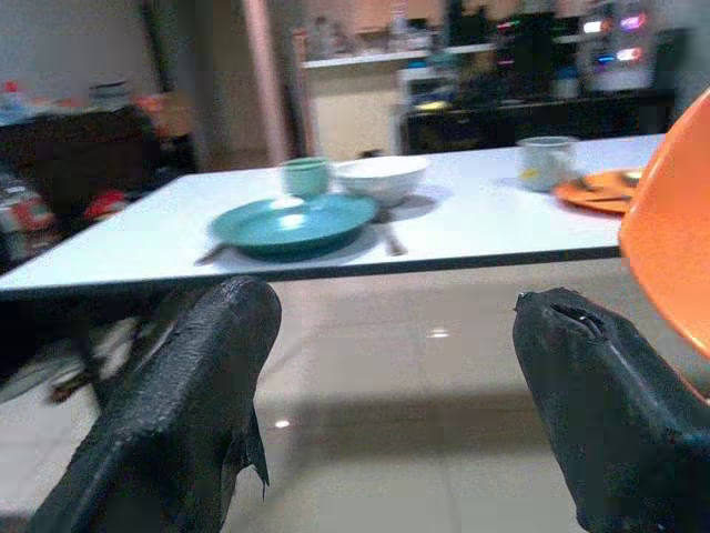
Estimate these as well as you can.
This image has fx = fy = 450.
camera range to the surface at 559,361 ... 81 mm
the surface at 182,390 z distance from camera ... 61 mm
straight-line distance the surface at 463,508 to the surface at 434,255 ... 658 mm
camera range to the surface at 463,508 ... 931 mm
